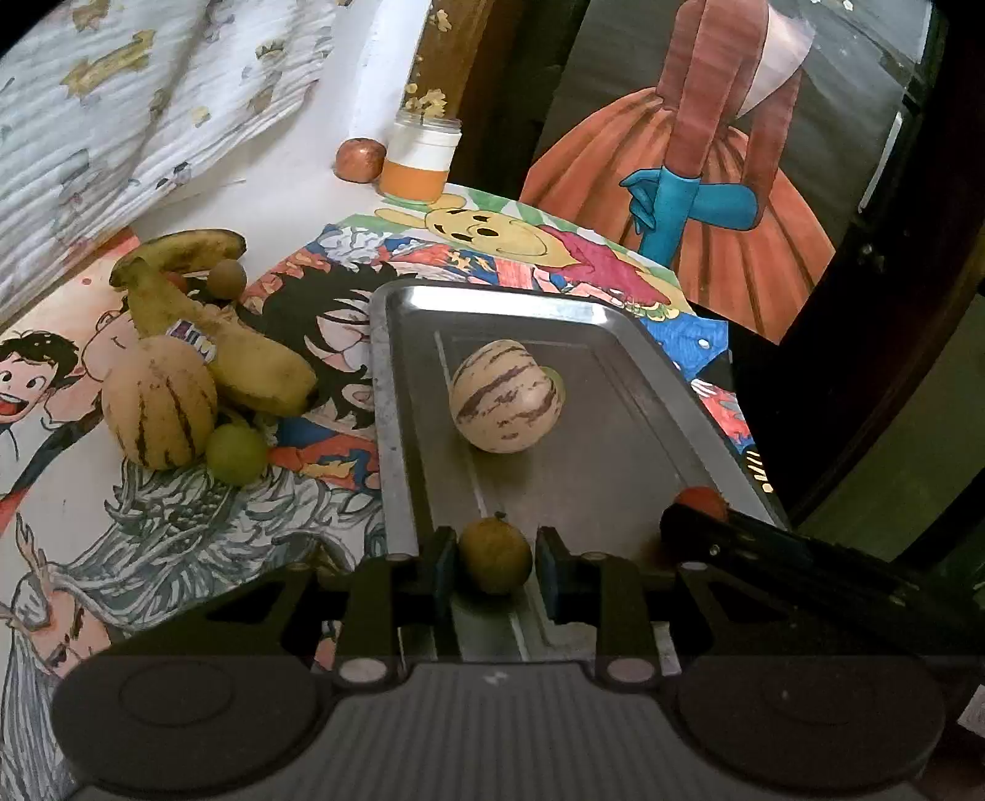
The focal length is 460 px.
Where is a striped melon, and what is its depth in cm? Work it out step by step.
Location: (505, 398)
Edges: (460, 366), (546, 433)
Size in the image = sqrt((546 - 460)^2 + (433 - 366)^2) = 109 px
True size ≈ 4.9 cm
Depth = focal length * true size / size in the image = 460 * 4.9 / 109 = 20.7 cm
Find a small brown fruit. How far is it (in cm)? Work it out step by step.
Location: (496, 555)
Edges: (479, 520), (515, 592)
Size in the image = sqrt((515 - 479)^2 + (592 - 520)^2) = 80 px
True size ≈ 2.9 cm
Depth = focal length * true size / size in the image = 460 * 2.9 / 80 = 16.7 cm
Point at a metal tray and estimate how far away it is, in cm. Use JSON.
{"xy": [394, 395], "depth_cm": 21.3}
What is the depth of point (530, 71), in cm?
59.7
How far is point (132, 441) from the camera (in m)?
0.130
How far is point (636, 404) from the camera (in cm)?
28.5
